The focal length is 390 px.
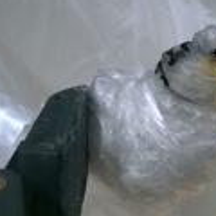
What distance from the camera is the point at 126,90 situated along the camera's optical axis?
3.86 inches

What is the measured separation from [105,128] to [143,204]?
0.02m

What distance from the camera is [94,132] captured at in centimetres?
9.8

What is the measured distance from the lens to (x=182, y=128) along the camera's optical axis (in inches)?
3.50

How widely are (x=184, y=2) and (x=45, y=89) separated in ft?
0.49

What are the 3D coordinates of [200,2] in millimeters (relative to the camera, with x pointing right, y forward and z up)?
(74, 302, 83)

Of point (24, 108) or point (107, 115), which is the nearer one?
point (107, 115)

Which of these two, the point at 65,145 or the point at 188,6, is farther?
the point at 188,6

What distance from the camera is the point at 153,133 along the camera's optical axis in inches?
3.60

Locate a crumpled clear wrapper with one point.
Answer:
(175,125)

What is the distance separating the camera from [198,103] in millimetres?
88

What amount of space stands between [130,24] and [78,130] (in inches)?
11.58

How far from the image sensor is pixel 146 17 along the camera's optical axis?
35.6 cm

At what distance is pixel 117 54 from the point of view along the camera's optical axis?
38.8 cm

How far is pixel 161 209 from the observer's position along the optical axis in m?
0.10

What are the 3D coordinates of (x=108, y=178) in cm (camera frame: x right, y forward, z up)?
(0.0, 9.8, -1.8)

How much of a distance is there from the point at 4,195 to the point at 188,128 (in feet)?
0.14
